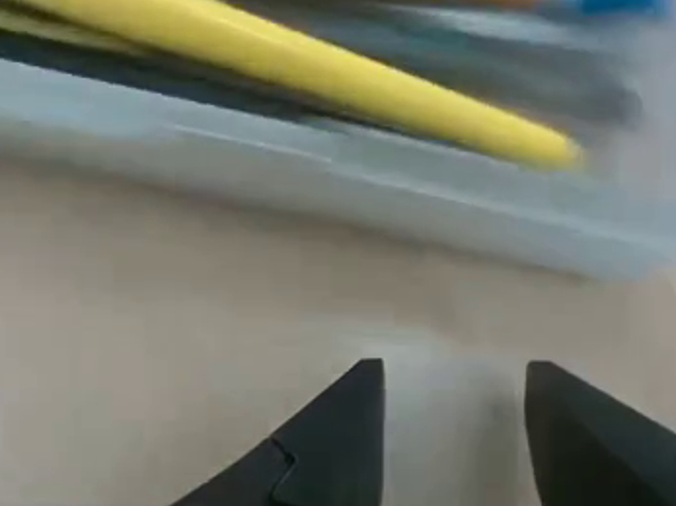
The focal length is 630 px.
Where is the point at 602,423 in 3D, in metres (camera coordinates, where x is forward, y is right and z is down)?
(0.076, 0.033, 0.021)

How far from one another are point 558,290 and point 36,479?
102 mm

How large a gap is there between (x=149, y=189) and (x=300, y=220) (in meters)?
0.03

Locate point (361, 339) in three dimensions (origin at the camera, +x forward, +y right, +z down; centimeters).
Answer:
(12.1, 0.5, 1.7)

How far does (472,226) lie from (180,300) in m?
0.06

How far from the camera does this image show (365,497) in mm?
82

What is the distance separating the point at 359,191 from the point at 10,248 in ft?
0.21

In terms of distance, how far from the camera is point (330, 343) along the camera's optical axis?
0.396ft

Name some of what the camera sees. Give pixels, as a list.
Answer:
- tray wall (353,176)
- yellow pen (258,49)

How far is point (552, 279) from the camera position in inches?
5.08

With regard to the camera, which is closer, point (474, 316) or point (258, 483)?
point (258, 483)

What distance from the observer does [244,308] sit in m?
0.12

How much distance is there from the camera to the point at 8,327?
0.12 metres

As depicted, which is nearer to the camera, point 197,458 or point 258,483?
point 258,483

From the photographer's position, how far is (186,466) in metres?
0.11

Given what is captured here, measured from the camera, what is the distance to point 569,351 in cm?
12.3

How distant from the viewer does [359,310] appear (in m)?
0.12
